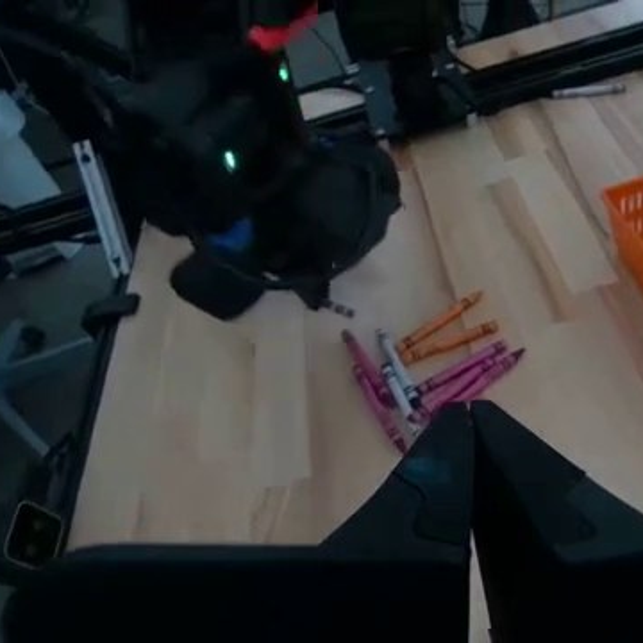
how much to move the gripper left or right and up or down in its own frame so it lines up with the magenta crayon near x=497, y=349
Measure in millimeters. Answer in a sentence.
In the gripper's frame, pointing the fingers straight at the magenta crayon near x=497, y=349 calls for a shift of 58 millimeters to the right and 123 millimeters down.
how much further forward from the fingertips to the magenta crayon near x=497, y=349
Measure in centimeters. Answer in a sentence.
Depth-wise, along the approach, the magenta crayon near x=497, y=349 lies in front of the fingers by 32.5 centimeters.
